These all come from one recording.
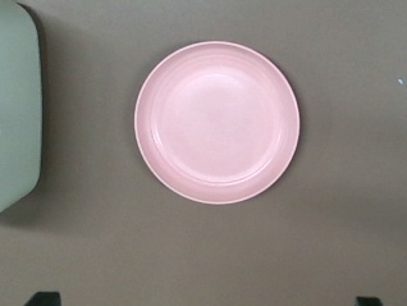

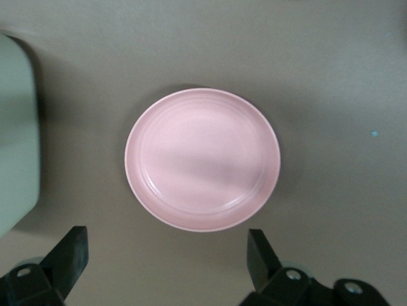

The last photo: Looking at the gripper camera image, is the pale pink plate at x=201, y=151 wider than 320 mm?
no
